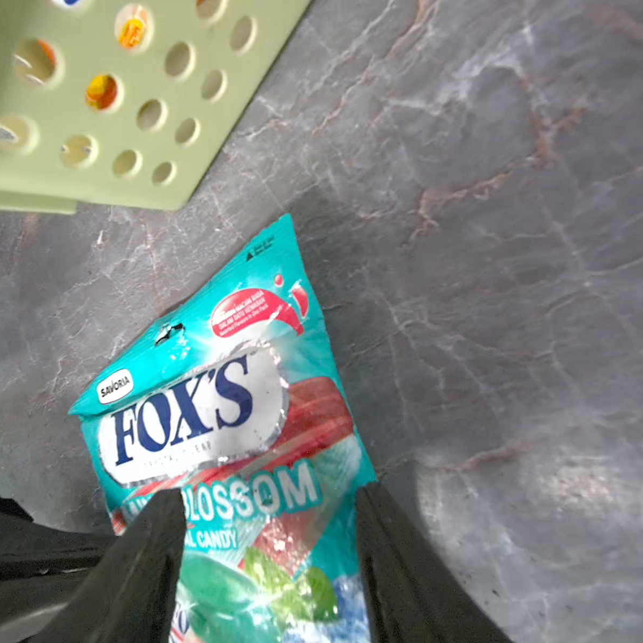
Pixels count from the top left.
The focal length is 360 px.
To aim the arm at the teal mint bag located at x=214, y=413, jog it 18mm to the left and 12mm up.
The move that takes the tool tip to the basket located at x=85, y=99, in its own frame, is 41mm to the left, 91mm up and 27mm forward.
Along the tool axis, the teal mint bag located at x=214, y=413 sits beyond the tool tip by 24mm.
